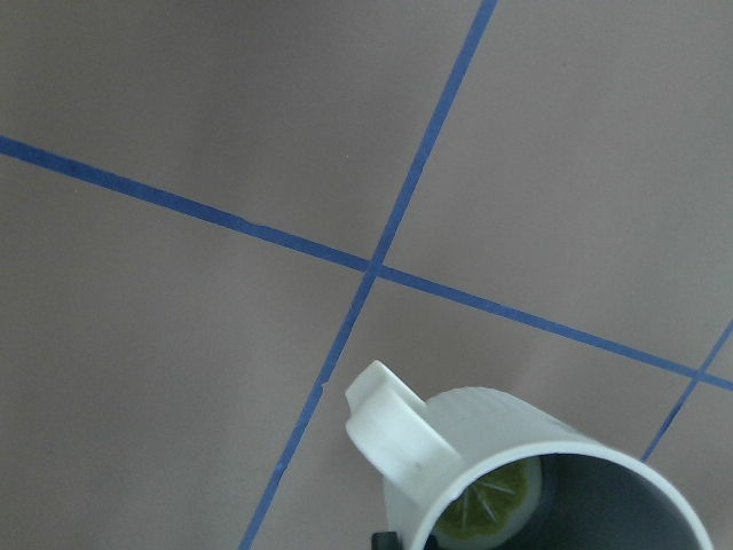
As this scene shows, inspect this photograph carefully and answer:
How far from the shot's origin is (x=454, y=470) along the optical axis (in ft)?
0.480

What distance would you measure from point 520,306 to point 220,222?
0.828 feet

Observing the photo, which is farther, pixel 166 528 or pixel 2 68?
pixel 166 528

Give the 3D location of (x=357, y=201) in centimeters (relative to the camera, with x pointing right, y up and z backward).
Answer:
(-0.6, 5.3, -36.9)

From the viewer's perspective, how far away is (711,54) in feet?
1.341

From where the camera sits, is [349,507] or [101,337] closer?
[101,337]

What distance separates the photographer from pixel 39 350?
343 mm

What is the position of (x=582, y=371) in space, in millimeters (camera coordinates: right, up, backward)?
(201, -88, -498)

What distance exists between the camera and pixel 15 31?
0.911 ft

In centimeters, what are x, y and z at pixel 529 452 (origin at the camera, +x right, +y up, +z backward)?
(4.8, -5.2, -15.9)

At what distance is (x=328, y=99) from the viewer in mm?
337

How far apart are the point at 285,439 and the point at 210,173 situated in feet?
0.716

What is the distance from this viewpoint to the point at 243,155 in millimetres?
335

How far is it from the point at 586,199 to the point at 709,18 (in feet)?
0.517

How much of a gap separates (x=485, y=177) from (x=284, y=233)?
0.498ft

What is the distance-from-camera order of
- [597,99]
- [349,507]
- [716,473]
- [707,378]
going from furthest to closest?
[716,473] > [707,378] > [349,507] > [597,99]

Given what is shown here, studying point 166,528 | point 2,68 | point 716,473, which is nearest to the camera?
point 2,68

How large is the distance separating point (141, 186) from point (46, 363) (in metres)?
0.135

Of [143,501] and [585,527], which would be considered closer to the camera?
[585,527]

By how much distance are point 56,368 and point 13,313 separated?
0.150ft

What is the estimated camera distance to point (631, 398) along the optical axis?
0.533 metres

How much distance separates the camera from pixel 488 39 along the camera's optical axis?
35.3cm

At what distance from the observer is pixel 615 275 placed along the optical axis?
18.33 inches
